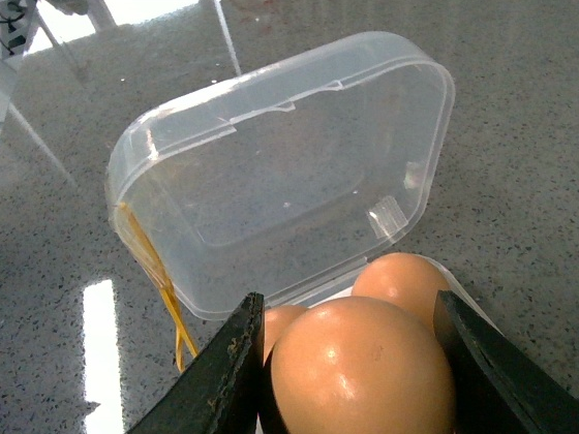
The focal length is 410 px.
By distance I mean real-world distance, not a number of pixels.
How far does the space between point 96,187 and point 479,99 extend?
29.7cm

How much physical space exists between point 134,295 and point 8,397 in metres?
0.075

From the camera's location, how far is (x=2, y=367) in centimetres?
22.5

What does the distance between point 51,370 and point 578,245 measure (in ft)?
0.918

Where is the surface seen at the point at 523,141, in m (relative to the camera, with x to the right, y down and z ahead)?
(0.154, -0.050, 0.263)

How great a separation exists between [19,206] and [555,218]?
1.212 ft

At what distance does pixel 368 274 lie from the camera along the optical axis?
5.96 inches

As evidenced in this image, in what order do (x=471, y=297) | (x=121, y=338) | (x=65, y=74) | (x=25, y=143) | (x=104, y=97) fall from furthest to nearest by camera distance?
(x=65, y=74), (x=104, y=97), (x=25, y=143), (x=121, y=338), (x=471, y=297)

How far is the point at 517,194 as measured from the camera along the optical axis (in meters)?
0.234

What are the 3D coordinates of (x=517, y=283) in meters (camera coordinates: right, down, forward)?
(0.112, 0.033, 0.197)

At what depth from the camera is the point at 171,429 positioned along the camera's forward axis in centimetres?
6.2

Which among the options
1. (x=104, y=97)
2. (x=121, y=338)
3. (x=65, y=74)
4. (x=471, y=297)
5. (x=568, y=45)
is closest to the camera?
(x=471, y=297)

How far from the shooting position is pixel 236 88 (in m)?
0.104

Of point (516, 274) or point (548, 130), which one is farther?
point (548, 130)

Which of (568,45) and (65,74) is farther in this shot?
(65,74)

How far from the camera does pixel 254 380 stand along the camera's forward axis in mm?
88

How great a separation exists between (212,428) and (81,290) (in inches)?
8.46

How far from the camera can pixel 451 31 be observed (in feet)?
1.239

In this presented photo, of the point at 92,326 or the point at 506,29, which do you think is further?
the point at 506,29

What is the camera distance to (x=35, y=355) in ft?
0.739

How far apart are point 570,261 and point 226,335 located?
7.56 inches

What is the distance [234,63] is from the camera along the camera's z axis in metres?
0.412

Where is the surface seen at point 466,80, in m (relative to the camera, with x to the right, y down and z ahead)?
(0.142, -0.110, 0.322)
